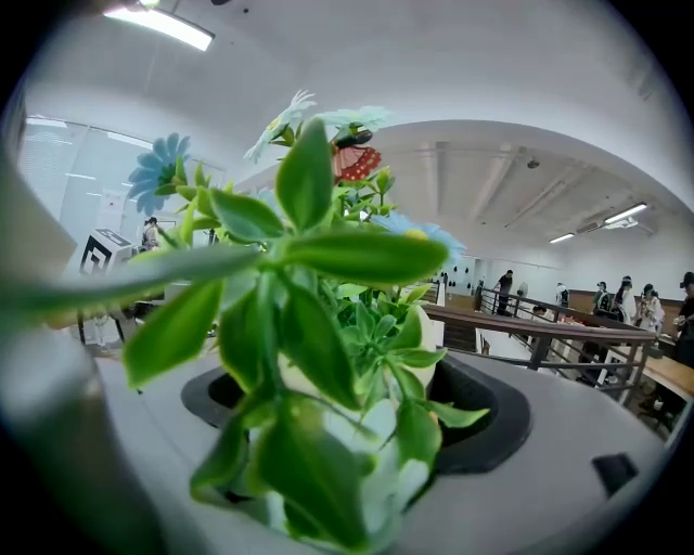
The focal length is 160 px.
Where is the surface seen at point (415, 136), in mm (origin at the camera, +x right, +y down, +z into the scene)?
(473, -975, 904)

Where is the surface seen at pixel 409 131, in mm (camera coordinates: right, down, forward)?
(418, -983, 880)

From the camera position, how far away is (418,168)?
3.290 metres

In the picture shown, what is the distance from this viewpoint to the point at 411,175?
11.841ft

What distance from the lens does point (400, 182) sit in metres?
4.037

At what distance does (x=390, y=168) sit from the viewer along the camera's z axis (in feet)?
11.494

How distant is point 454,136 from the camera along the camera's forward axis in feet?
2.602

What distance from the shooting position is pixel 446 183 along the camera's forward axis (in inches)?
141.07

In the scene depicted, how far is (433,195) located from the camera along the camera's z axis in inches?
170.04

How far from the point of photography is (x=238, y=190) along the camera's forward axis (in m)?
2.063

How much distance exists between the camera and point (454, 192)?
3853mm
